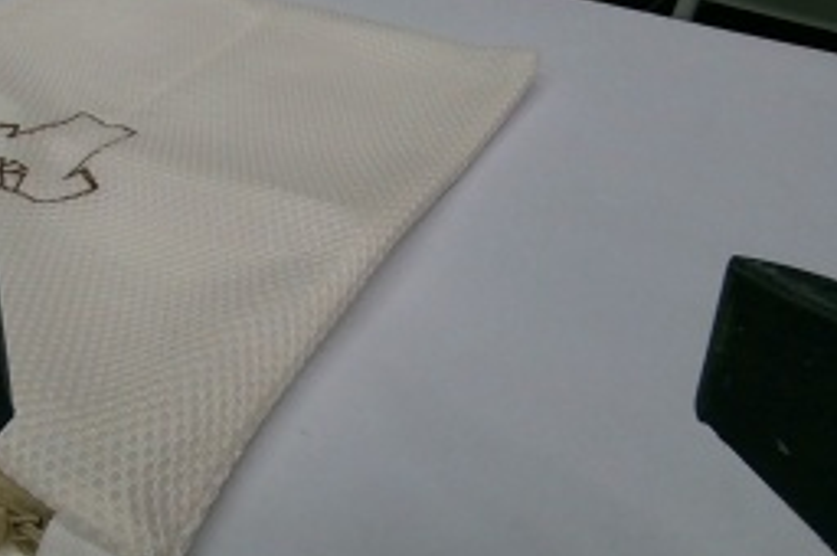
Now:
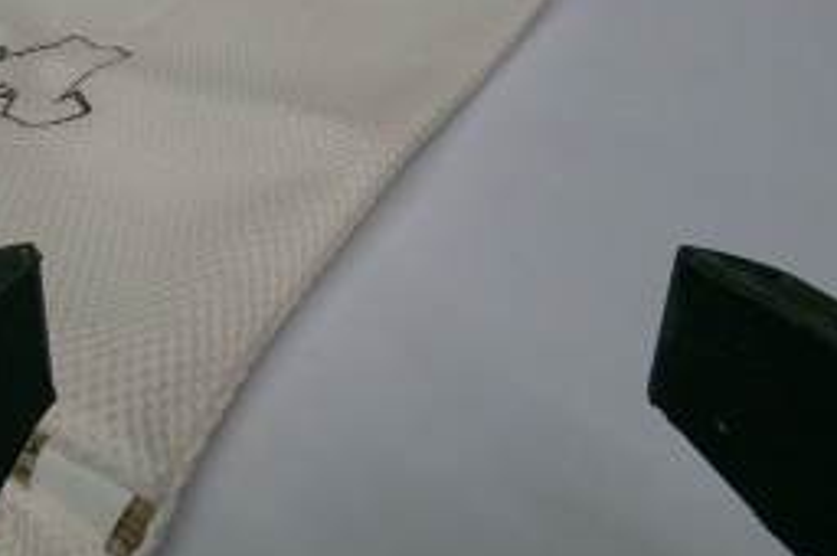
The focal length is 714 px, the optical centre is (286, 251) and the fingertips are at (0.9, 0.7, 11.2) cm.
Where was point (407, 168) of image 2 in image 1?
[395, 252]
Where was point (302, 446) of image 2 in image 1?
[295, 522]
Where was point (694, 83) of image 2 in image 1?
[668, 171]
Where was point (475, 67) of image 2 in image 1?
[460, 152]
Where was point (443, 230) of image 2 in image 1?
[429, 313]
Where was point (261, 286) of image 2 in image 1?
[257, 366]
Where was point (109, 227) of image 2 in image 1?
[113, 305]
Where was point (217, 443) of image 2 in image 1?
[214, 518]
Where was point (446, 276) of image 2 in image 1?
[432, 358]
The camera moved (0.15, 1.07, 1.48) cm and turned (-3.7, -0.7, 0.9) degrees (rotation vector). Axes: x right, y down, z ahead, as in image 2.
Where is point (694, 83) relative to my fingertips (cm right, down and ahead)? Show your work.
Match in image 1: (668, 171)
Lens distortion: small
Corrected for the turn = (668, 171) rotated by (3.7, 0.7, -0.9) degrees = (681, 117)
Disparity in y = 117 - 83 = 34 px
Pixels from centre = 117 - 251 = -134 px
Depth = (focal length * move down - pixels from centre * move ahead) / disparity = (714 * 1.07 - (-134) * 1.48) / 34 = (763.98 - (-198.32)) / 34 = 962.3 / 34 = 28.3 cm
Right of the camera = (x - centre x) * depth / focal length = (694 - 286) * 28.3 / 714 = 16.2 cm
Down from the camera = (y - centre y) * depth / focal length = (83 - 251) * 28.3 / 714 = -6.7 cm
From the fingertips = (right, down, depth) - fingertips = (16.2, -6.7, 28.3) - (0.9, 0.7, 11.2) = (15.3, -7.4, 17.1) cm
Between the fingers? no
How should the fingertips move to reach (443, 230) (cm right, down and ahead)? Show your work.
Match in image 1: (429, 313)
Lens distortion: small
Corrected for the turn = (429, 313) rotated by (3.7, 0.7, -0.9) degrees = (438, 265)
Disparity in y = 265 - 230 = 35 px
Pixels from centre = 265 - 251 = 14 px
Depth = (focal length * move down - pixels from centre * move ahead) / disparity = (714 * 1.07 - 14 * 1.48) / 35 = (763.98 - 20.72) / 35 = 743.26 / 35 = 21.2 cm
Right of the camera = (x - centre x) * depth / focal length = (443 - 286) * 21.2 / 714 = 4.7 cm
Down from the camera = (y - centre y) * depth / focal length = (230 - 251) * 21.2 / 714 = -0.6 cm
From the fingertips = (right, down, depth) - fingertips = (4.7, -0.6, 21.2) - (0.9, 0.7, 11.2) = (3.8, -1.3, 10.0) cm
Between the fingers? no
